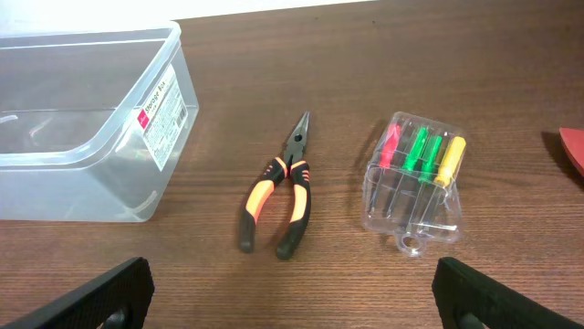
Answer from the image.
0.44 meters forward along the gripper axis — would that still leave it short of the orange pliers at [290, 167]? no
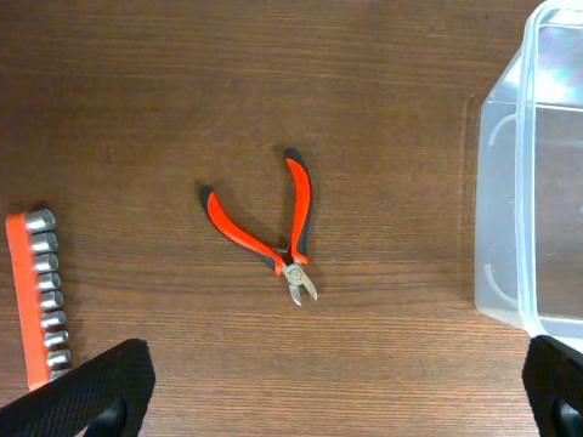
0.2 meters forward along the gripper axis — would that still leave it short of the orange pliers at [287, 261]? no
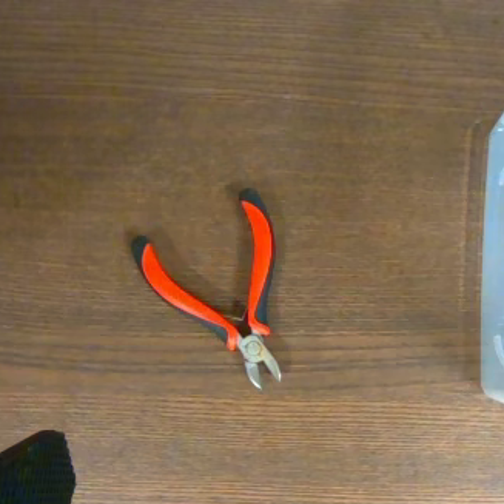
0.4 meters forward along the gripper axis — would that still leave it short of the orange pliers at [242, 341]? no
